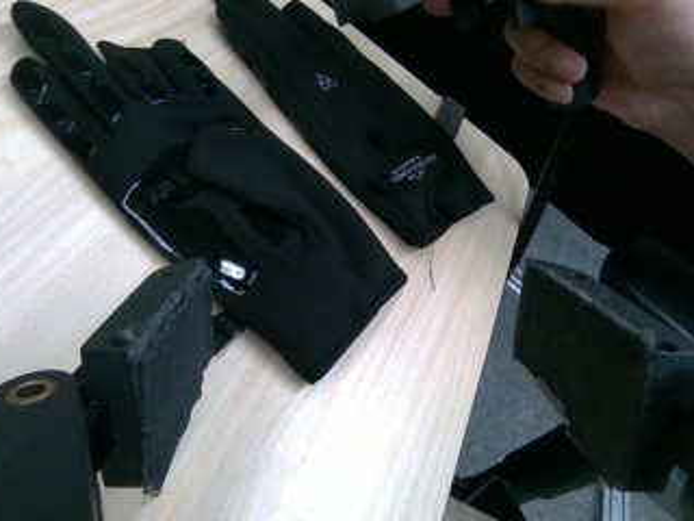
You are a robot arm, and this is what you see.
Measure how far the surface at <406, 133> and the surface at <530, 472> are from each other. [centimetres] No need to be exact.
34 centimetres.
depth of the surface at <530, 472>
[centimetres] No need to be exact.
45 centimetres.
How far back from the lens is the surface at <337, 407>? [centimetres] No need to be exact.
20 centimetres.
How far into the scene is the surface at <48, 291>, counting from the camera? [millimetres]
168 millimetres.
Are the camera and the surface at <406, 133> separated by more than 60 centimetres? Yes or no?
No.
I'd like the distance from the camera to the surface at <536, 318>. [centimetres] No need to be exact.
10 centimetres.
